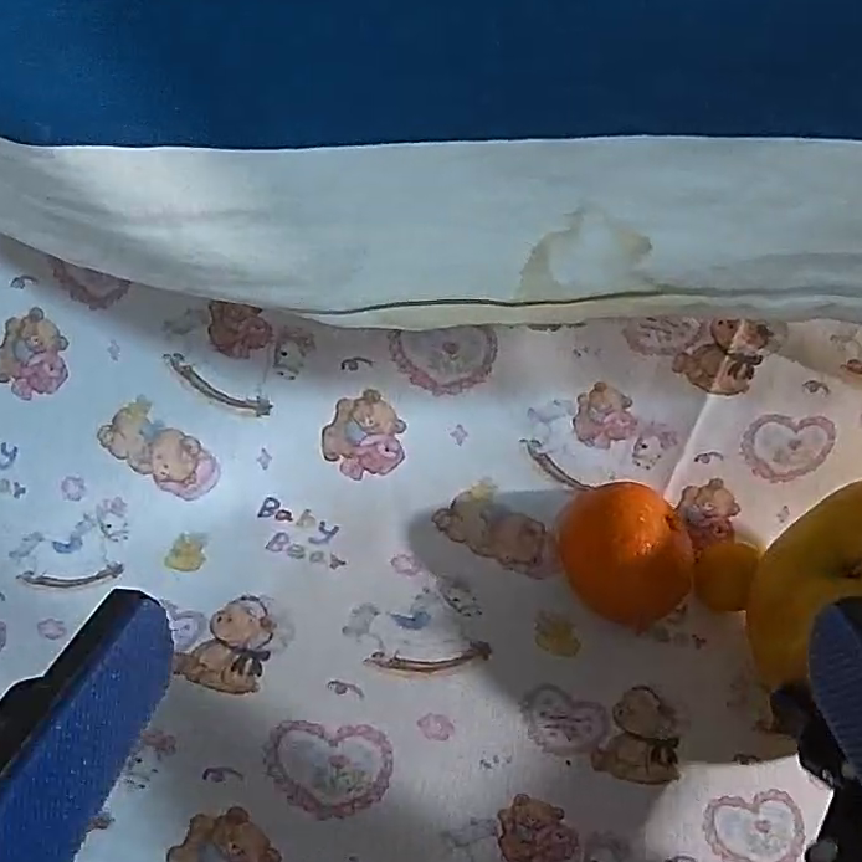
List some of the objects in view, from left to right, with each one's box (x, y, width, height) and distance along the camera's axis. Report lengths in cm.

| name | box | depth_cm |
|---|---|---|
| orange fruit | [556, 482, 138, 149] | 24.1 |
| orange fruit | [693, 539, 68, 75] | 26.7 |

